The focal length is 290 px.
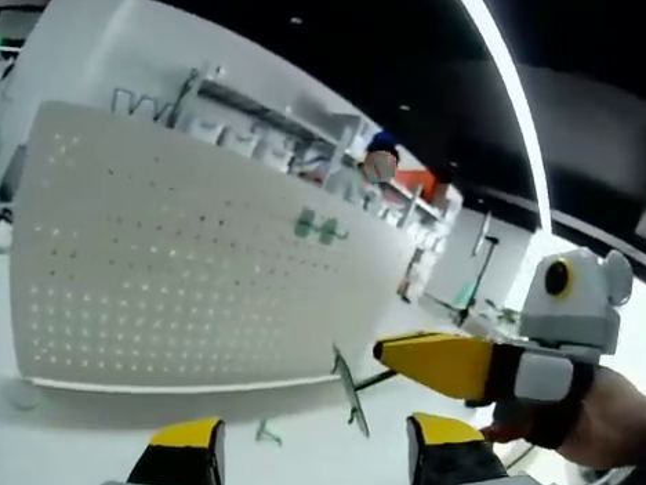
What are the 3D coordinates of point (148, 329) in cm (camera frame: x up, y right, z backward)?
(-11.1, -23.6, -33.2)

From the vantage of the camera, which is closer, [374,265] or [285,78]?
[374,265]

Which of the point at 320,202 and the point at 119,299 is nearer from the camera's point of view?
the point at 119,299

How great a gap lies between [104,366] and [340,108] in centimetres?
359.9

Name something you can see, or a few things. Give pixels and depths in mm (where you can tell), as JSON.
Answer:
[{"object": "thin green hook assembly", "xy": [349, 386]}, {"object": "white perforated mounting plate", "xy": [171, 277], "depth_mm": 337}, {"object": "white table", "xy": [46, 444]}, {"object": "loose hook", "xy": [265, 430], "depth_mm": 379}]

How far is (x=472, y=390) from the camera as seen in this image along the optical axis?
0.320ft

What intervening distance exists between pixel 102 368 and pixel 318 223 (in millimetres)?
394

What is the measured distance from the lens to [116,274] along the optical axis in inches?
11.34

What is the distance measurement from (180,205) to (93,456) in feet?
1.08

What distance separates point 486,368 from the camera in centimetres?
10.0

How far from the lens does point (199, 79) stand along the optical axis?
176.8cm

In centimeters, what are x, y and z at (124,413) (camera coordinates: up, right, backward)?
(-22.6, -27.4, -28.3)

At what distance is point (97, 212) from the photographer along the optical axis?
256mm

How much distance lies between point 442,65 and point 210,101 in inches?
84.08

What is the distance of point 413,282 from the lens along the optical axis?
186.47 inches

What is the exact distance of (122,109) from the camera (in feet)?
6.38

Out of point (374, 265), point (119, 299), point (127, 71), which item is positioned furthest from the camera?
point (127, 71)

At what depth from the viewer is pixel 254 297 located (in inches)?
16.84
